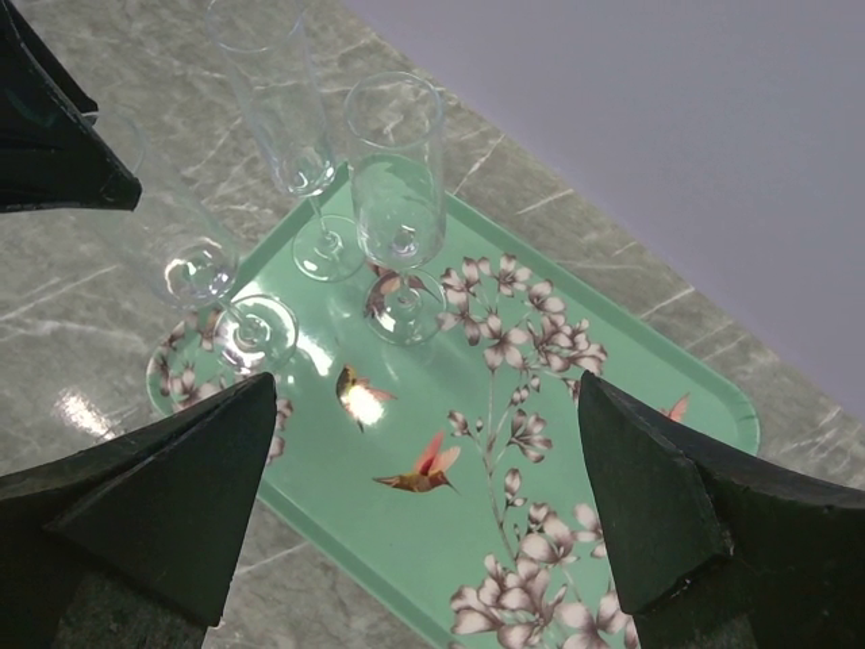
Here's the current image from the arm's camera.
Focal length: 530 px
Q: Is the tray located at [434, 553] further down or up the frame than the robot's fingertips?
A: Down.
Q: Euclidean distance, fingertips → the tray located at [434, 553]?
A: 30.5 centimetres.
